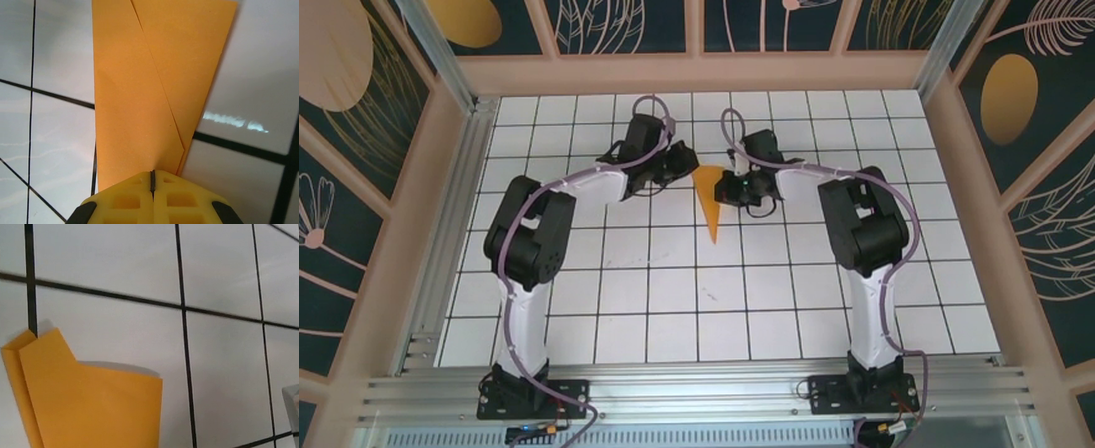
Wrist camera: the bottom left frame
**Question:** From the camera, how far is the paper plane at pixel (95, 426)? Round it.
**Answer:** Close to 16 centimetres.

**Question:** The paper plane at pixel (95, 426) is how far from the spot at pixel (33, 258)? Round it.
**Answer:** They're about 8 centimetres apart.

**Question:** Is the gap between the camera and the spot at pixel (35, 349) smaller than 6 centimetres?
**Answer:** no

